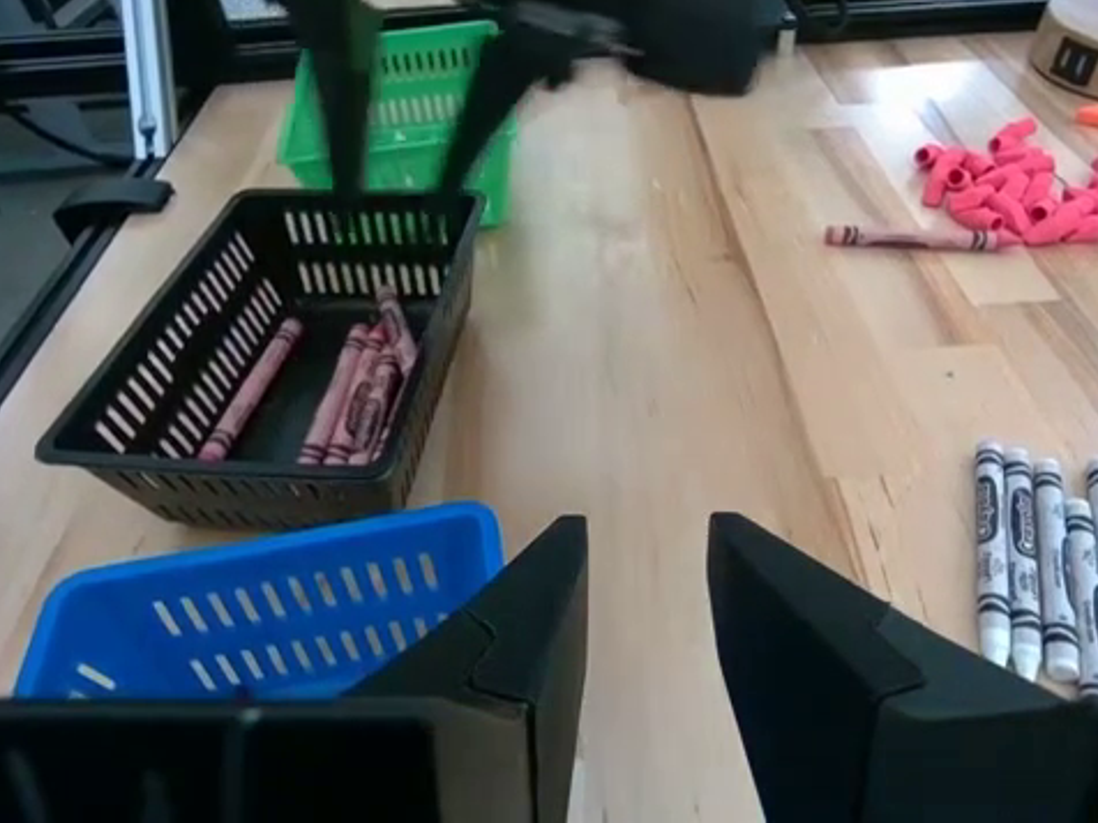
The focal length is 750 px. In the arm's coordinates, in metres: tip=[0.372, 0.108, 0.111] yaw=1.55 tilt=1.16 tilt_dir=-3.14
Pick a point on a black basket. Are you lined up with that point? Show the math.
Black basket: pixel (284, 261)
Spot straight below the gripper: (649, 820)
Gap right in the image ≈ -0.153 m
Gap up in the image ≈ 0.223 m
Image right, in the arm's axes = (cos(yaw), sin(yaw)) = (cos(1.55), sin(1.55)) = (0.021, 1.000)
Image up, in the arm's axes = (-sin(yaw), cos(yaw)) = (-1.000, 0.021)
Move = gap right * image right + gap up * image up = -0.153 * (0.021, 1.000) + 0.223 * (-1.000, 0.021) = (-0.226, -0.148) m
New position = tip + move = (0.372, 0.108) + (-0.226, -0.148) = (0.146, -0.040) m
Length of the move = sqrt((-0.226)^2 + (-0.148)^2) = 0.270 m
Lined up (within 0.02 m)? 0.270 >= 0.02, so no
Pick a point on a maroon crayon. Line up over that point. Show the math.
Maroon crayon: pixel (254, 386)
Spot straight below the gripper: (649, 820)
Gap right in the image ≈ -0.151 m
Gap up in the image ≈ 0.157 m
Image right, in the arm's axes = (cos(yaw), sin(yaw)) = (cos(1.55), sin(1.55)) = (0.021, 1.000)
Image up, in the arm's axes = (-sin(yaw), cos(yaw)) = (-1.000, 0.021)
Move = gap right * image right + gap up * image up = -0.151 * (0.021, 1.000) + 0.157 * (-1.000, 0.021) = (-0.160, -0.148) m
New position = tip + move = (0.372, 0.108) + (-0.160, -0.148) = (0.212, -0.040) m
Length of the move = sqrt((-0.160)^2 + (-0.148)^2) = 0.218 m
Lined up before the move (within 0.02 m)? 0.218 >= 0.02, so no
